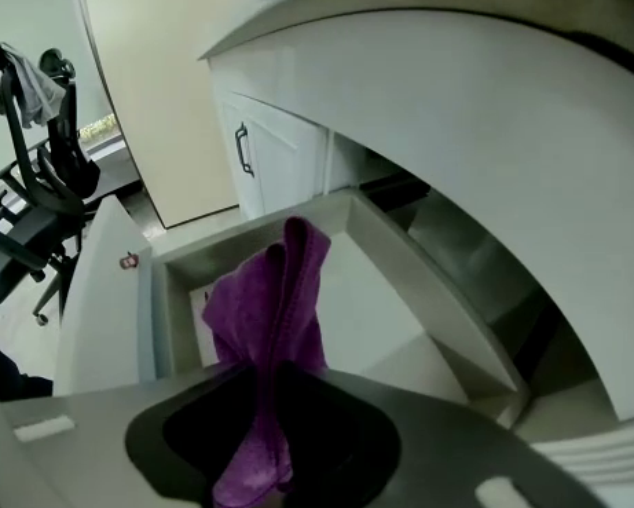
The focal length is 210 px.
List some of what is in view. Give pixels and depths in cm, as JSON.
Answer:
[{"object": "open white drawer", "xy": [162, 282], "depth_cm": 15.3}, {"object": "purple terry cloth", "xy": [270, 313], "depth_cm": 10.1}]

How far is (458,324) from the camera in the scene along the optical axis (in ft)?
0.51

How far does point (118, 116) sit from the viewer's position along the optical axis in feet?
1.95

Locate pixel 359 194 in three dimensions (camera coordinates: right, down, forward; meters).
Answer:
(0.049, -0.067, 0.235)

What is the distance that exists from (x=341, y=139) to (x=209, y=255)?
182 millimetres

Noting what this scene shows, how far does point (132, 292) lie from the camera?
0.387 ft

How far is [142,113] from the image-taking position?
64.9 centimetres

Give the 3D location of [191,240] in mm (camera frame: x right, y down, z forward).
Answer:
(-678, -81, 999)

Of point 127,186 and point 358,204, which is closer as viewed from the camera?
point 358,204

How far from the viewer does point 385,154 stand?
0.14 metres

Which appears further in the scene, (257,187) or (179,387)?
(257,187)

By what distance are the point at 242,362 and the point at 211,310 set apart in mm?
37

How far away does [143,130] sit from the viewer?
0.69 metres

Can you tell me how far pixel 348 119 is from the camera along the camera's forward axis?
0.500 ft

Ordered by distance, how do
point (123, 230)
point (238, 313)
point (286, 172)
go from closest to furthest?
point (238, 313) < point (123, 230) < point (286, 172)

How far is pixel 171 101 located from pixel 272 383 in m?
1.17

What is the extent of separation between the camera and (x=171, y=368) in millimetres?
114

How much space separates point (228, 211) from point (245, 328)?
1.20 meters
